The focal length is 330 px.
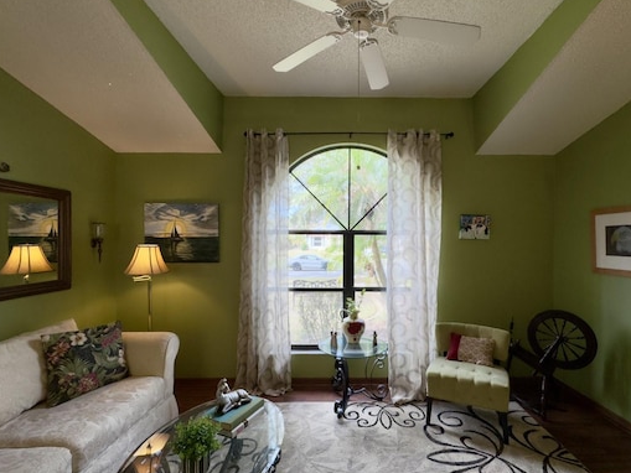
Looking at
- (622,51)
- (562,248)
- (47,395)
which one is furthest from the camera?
(562,248)

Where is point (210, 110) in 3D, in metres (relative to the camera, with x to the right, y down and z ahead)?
(-0.98, -1.20, 3.23)

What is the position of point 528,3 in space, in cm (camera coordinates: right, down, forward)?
(137, -149, 196)

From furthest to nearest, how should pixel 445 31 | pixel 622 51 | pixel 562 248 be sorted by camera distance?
pixel 562 248
pixel 622 51
pixel 445 31

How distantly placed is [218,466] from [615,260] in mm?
3267

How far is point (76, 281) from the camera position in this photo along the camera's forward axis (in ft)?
10.4

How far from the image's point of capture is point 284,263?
3.32 m

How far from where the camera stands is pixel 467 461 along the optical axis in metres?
2.12

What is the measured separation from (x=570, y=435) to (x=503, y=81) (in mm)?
2958

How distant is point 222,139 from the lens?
3.54 metres

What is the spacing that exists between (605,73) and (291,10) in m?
2.22

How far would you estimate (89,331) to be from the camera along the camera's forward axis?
263 cm

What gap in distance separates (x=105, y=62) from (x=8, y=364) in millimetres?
2068

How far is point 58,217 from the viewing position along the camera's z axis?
2.97m

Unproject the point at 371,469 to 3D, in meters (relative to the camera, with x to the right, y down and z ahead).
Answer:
(0.38, 1.55, 2.11)

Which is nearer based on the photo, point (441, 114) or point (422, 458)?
point (422, 458)

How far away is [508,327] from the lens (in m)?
3.23

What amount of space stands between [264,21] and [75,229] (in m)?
2.46

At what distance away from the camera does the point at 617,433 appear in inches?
92.1

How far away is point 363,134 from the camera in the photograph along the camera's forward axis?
3.41 metres

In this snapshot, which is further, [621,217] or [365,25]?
[621,217]

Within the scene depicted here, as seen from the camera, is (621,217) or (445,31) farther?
(621,217)

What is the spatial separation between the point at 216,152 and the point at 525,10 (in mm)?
2904
